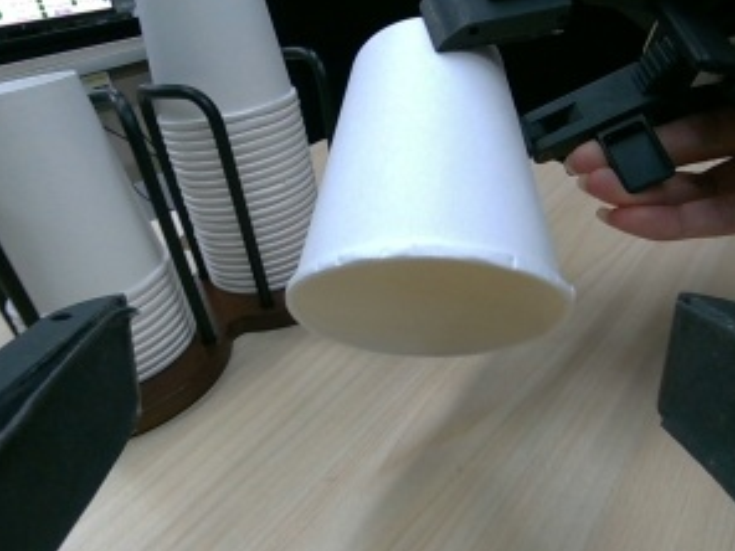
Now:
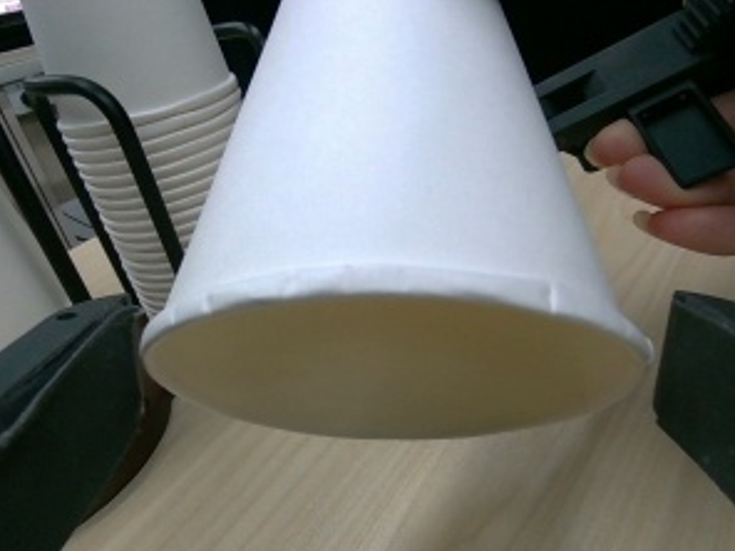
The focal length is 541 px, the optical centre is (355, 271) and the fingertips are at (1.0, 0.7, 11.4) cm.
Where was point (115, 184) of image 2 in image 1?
[202, 168]
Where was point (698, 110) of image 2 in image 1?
[646, 135]
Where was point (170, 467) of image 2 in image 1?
[234, 386]
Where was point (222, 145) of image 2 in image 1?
[284, 143]
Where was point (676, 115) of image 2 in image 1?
[630, 138]
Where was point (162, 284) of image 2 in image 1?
[231, 250]
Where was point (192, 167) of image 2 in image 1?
[260, 158]
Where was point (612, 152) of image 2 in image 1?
[583, 164]
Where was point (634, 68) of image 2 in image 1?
[604, 102]
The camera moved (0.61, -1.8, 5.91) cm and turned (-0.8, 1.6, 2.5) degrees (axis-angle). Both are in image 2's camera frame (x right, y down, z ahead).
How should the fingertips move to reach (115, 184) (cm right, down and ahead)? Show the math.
Same point in image 1: (202, 168)
Lens distortion: small
Corrected for the turn = (202, 168) rotated by (0.8, -1.6, -2.5) degrees = (181, 166)
Disparity in x = 181 - 115 = 66 px
Pixels from centre = 181 - 355 = -174 px
Depth = (focal length * move right - pixels from centre * move ahead) / disparity = (541 * 0.61 - (-174) * 5.91) / 66 = (330.01 - (-1028.34)) / 66 = 1358.35 / 66 = 20.6 cm
Right of the camera = (x - centre x) * depth / focal length = (115 - 355) * 20.6 / 541 = -9.1 cm
Down from the camera = (y - centre y) * depth / focal length = (184 - 271) * 20.6 / 541 = -3.3 cm
Offset = (right, down, depth) - fingertips = (-9.1, -3.3, 20.6) - (1.0, 0.7, 11.4) = (-10.1, -4.0, 9.2) cm
Between the fingers? no
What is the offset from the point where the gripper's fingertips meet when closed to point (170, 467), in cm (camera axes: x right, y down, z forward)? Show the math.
Same point in image 1: (234, 386)
Lens distortion: small
Corrected for the turn = (234, 386) rotated by (0.8, -1.6, -2.5) degrees = (223, 384)
Disparity in y = 384 - 467 = -83 px
Pixels from centre = 384 - 271 = 113 px
Depth = (focal length * move down - pixels from centre * move ahead) / disparity = (541 * (-1.8) - 113 * 5.91) / (-83) = (-973.8 - 667.83) / (-83) = -1641.63 / (-83) = 19.8 cm
Right of the camera = (x - centre x) * depth / focal length = (170 - 355) * 19.8 / 541 = -6.8 cm
Down from the camera = (y - centre y) * depth / focal length = (467 - 271) * 19.8 / 541 = 7.2 cm
Offset = (right, down, depth) - fingertips = (-6.8, 7.2, 19.8) - (1.0, 0.7, 11.4) = (-7.8, 6.5, 8.4) cm
Between the fingers? no
